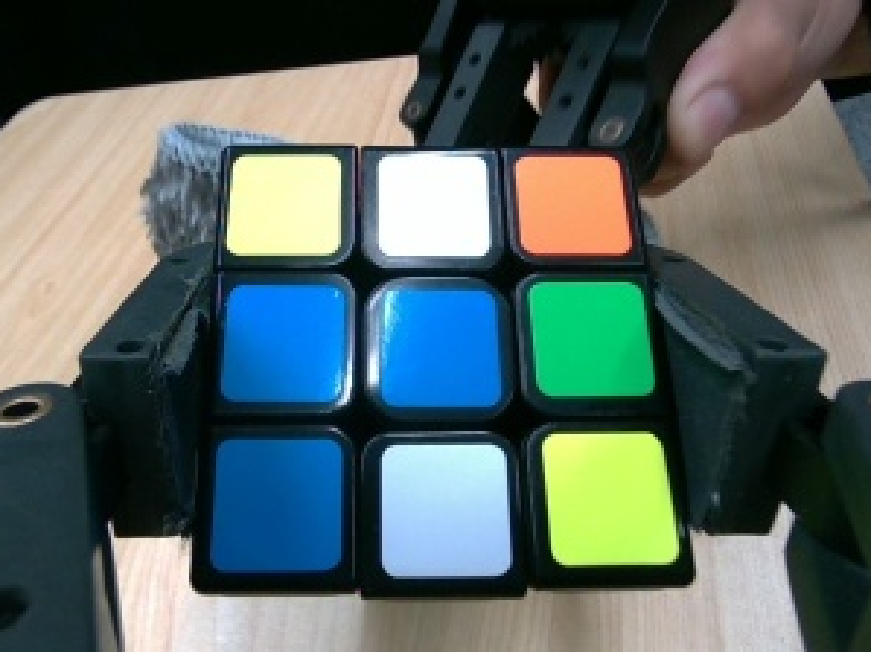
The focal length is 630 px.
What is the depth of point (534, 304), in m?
0.09
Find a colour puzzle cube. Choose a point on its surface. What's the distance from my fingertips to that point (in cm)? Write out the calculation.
Where the fingertips would meet: pixel (432, 314), depth ≈ 11.2 cm
Colour puzzle cube: pixel (441, 452), depth ≈ 7.9 cm
Ahead = object depth - fingertip depth = 7.9 - 11.2 = -3.3 cm
Right of the fingertips ≈ -0.2 cm
Down from the fingertips ≈ 1.7 cm
Distance = √(ahead² + right² + down²) = √((-3.3)² + (-0.2)² + 1.7²) = 3.7 cm
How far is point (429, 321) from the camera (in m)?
0.09
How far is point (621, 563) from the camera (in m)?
0.07
